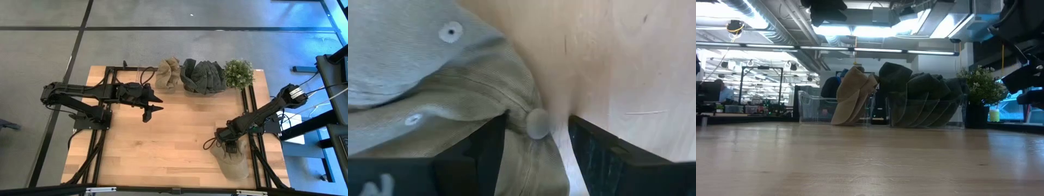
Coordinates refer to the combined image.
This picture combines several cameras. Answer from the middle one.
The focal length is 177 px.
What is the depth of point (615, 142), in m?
0.07
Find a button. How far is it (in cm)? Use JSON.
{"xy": [538, 122], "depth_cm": 9.5}
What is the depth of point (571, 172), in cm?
11.9
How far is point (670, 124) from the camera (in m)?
0.10
